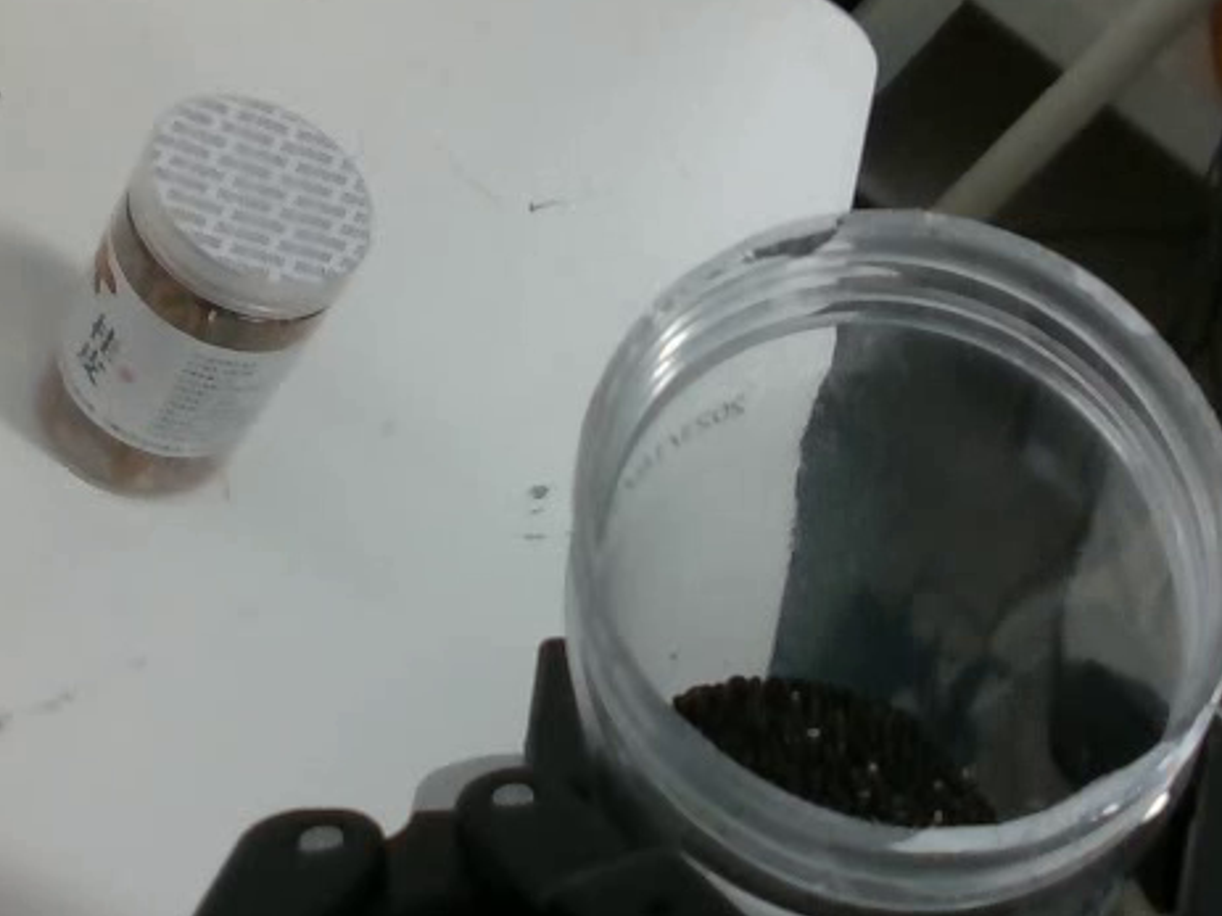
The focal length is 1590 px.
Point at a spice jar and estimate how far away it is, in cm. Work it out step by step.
Location: (238, 230)
Opposite edges: (100, 251), (293, 348)
Size in the image = sqrt((293 - 100)^2 + (348 - 251)^2) = 216 px
True size: about 5.7 cm
Distance from the camera = focal length * true size / size in the image = 1590 * 5.7 / 216 = 42.0 cm
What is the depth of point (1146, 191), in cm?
142.7
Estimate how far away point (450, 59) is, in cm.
68.0
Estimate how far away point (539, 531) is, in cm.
57.6
